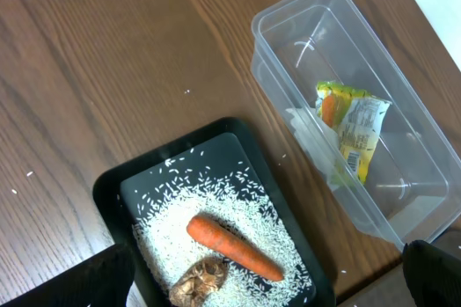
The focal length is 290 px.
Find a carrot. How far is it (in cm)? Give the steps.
Location: (206, 230)
Edge pixels: (189, 222), (282, 275)
Apparent size = √((282 − 189)² + (275 − 222)²) = 107 px
Actual size ≈ 13.4 cm
Distance from the camera = focal length × actual size ÷ apparent size = 290 × 13.4 ÷ 107 = 36.3 cm
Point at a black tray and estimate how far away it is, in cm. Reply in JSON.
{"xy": [118, 215], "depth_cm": 33.5}
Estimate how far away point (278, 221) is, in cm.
37.9
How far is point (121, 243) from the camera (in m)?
0.316
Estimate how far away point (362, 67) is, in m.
0.383
